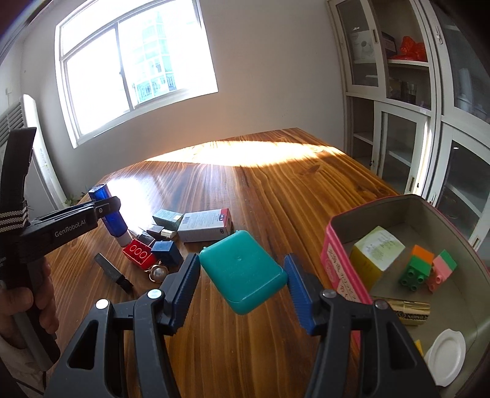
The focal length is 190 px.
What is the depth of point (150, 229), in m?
0.29
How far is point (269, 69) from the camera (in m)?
1.00
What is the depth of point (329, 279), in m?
0.19
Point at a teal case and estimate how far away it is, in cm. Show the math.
Location: (244, 272)
Endpoints: (216, 288), (265, 251)
Size in the image = √((265 - 216)² + (288 - 251)²) = 61 px
True size ≈ 3.7 cm
Depth = focal length × true size / size in the image = 190 × 3.7 / 61 = 11.5 cm
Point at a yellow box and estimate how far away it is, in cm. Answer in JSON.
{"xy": [373, 253], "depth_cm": 14.6}
